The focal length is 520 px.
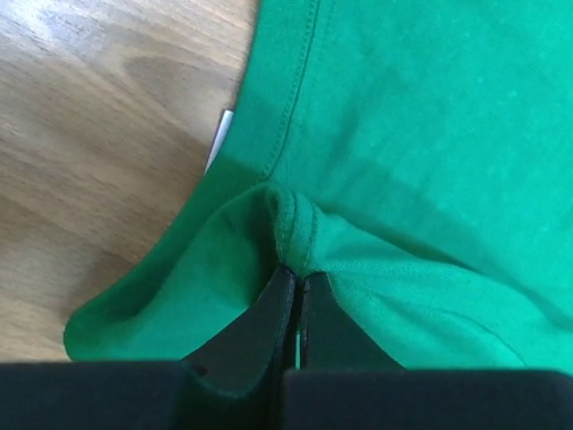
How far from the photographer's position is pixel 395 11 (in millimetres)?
195

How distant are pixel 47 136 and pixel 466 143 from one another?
16.2cm

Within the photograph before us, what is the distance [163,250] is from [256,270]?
3.6 cm

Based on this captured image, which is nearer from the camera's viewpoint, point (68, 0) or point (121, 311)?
point (68, 0)

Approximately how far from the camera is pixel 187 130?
0.611ft

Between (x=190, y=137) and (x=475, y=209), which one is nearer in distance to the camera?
(x=190, y=137)

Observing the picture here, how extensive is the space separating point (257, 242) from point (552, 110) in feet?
0.492

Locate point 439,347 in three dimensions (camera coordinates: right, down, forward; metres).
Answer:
(0.073, 0.063, 0.243)

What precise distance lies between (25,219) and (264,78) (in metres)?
0.094

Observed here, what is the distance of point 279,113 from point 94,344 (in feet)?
0.343

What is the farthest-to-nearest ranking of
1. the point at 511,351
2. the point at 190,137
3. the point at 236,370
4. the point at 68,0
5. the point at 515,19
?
1. the point at 511,351
2. the point at 515,19
3. the point at 190,137
4. the point at 68,0
5. the point at 236,370

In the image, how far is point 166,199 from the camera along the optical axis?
0.624 feet

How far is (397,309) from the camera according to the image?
9.28 inches

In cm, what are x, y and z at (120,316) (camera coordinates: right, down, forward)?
(-5.9, 3.6, 19.0)

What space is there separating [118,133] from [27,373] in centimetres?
15.5

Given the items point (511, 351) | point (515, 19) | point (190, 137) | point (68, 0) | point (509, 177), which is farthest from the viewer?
point (511, 351)

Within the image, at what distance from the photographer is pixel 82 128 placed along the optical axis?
0.577 ft

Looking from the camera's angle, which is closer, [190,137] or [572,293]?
[190,137]

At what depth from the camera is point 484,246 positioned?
0.773ft

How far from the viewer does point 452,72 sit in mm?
208

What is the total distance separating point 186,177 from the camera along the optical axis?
19.0 centimetres

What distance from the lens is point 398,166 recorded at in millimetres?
212

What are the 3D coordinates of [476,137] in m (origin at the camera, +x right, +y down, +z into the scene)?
(0.083, -0.034, 0.219)
